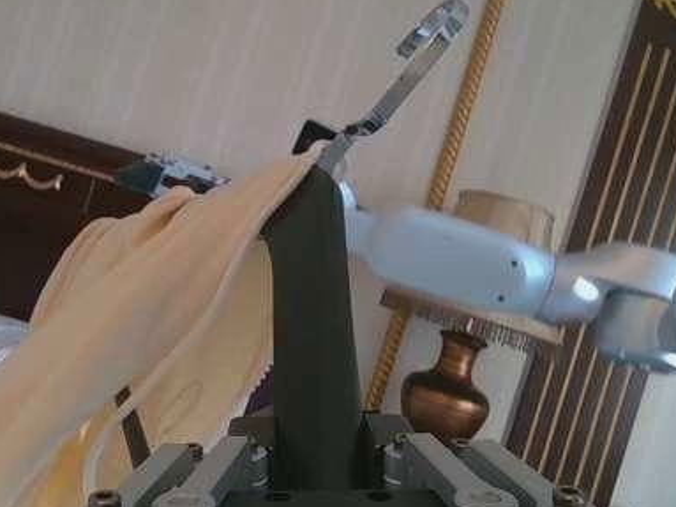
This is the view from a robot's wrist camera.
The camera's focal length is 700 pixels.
Operator: Check whether the distance from the camera to the spot at (646, 470) is below 5 m. Write 1 for yes and 0 for no.
Robot: 1
Operator: distance from the spot at (366, 186) to the spot at (445, 92) in m? Roughly is fine.
Robot: I get 0.3 m.
Operator: Who's farther from the camera here, the spot at (371, 336) or the spot at (514, 267)?
Robot: The spot at (371, 336) sits farther back.
